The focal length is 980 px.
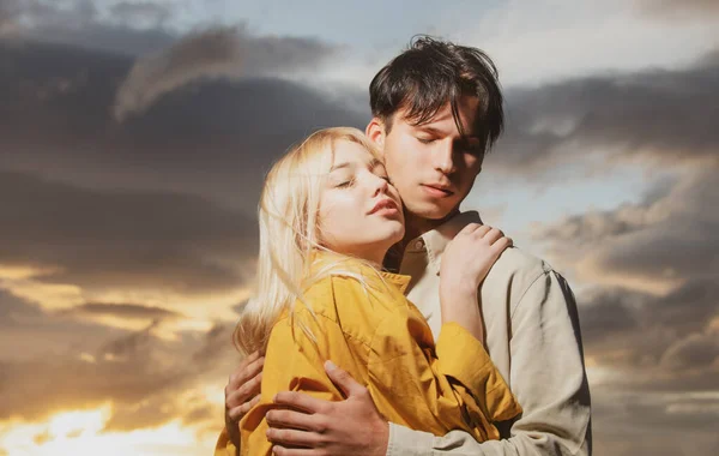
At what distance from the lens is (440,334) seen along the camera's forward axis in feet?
11.3

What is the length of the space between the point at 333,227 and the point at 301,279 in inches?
9.8

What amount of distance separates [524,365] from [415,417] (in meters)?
0.51

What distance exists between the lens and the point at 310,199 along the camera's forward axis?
149 inches

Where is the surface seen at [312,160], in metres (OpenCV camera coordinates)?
(-0.19, -0.27, 3.88)

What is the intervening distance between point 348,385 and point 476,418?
1.58 feet

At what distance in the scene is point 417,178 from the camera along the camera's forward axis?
13.0ft

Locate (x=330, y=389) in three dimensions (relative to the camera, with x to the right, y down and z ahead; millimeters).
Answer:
(-101, 553, 3348)

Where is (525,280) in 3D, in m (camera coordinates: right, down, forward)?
(0.64, 0.20, 3.76)

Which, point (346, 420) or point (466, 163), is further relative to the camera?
point (466, 163)

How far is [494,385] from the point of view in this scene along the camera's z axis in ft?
11.2

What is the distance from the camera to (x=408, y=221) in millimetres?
4180

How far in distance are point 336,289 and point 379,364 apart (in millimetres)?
323

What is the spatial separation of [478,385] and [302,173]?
1.11 m

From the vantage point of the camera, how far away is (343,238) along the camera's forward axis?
376 centimetres

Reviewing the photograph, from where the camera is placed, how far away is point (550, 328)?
370cm

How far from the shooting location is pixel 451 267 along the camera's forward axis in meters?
3.72

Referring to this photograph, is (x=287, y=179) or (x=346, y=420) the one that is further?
(x=287, y=179)

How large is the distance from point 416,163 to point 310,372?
1.08 metres

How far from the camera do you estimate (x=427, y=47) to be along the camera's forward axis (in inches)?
175
